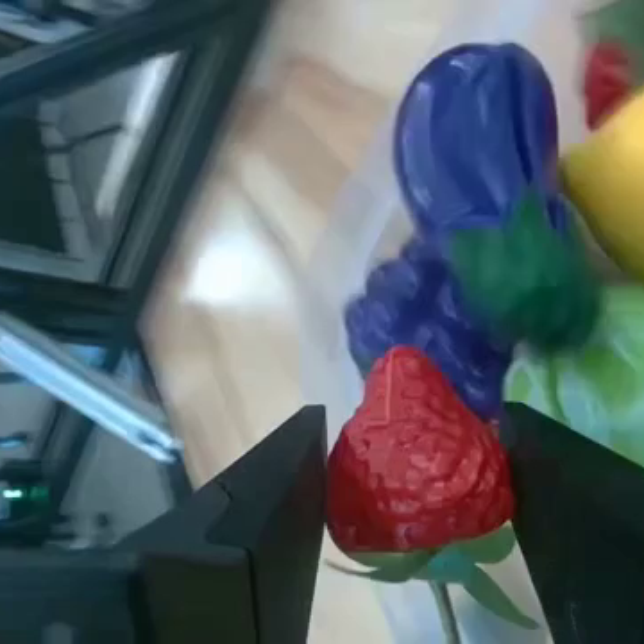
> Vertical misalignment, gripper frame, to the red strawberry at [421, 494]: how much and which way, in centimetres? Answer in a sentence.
To bring the jaws onto the red strawberry at [421, 494] vertically in the wrist view, the gripper should travel 0.1cm down.
